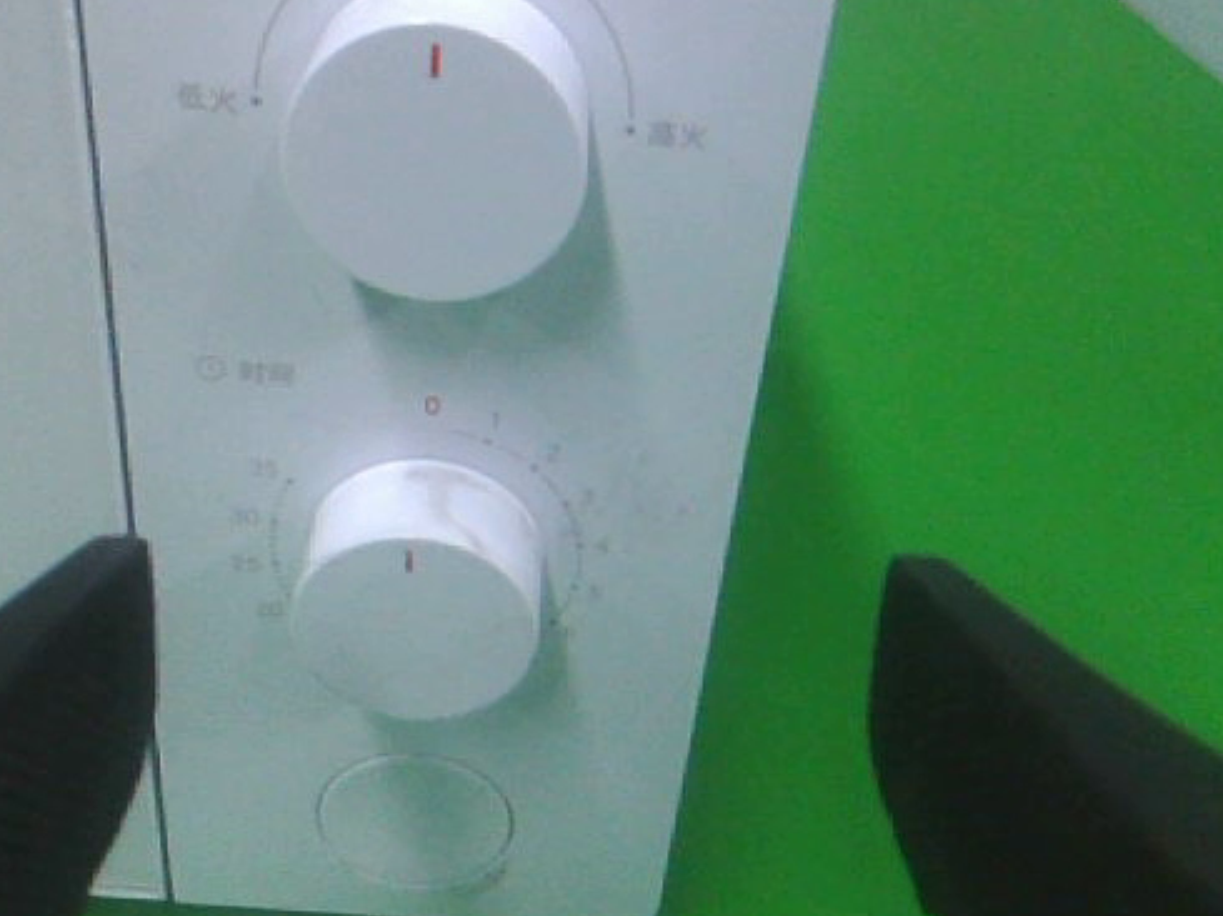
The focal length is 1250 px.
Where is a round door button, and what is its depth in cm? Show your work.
Location: (408, 817)
Edge pixels: (318, 825), (511, 825)
Span in pixels = 511 - 318 = 193 px
True span ≈ 3.4 cm
Distance from the camera = focal length × true span / span in pixels = 1250 × 3.4 / 193 = 22.0 cm
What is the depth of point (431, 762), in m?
0.22
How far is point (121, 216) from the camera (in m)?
0.17
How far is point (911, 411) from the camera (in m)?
0.42
